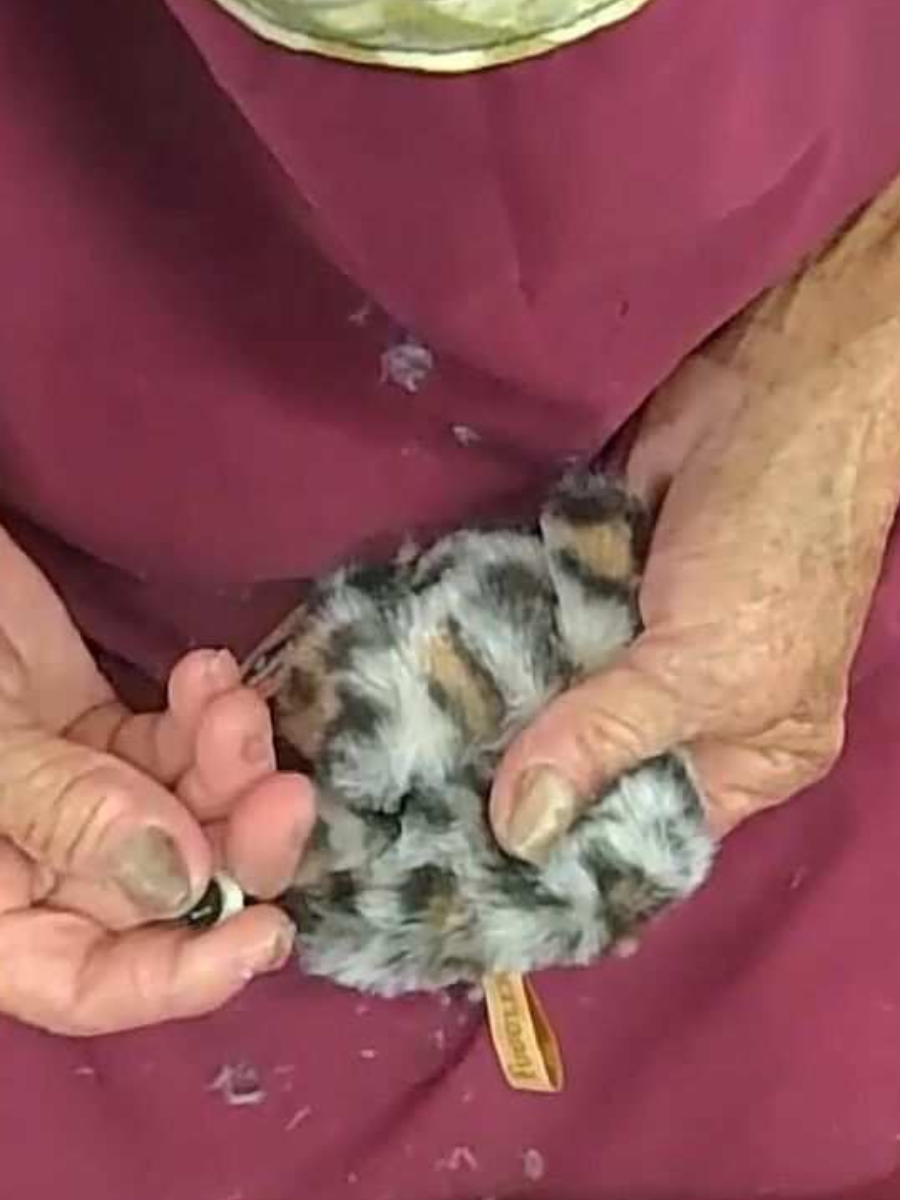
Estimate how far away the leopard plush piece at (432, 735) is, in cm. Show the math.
Endpoints: (561, 480), (557, 1090)
True size ≈ 12.6 cm
Size in pixels = sqrt((561 - 557)^2 + (1090 - 480)^2) = 610 px
Focal length ≈ 1200 px
Depth = focal length * true size / size in pixels = 1200 * 12.6 / 610 = 24.8 cm
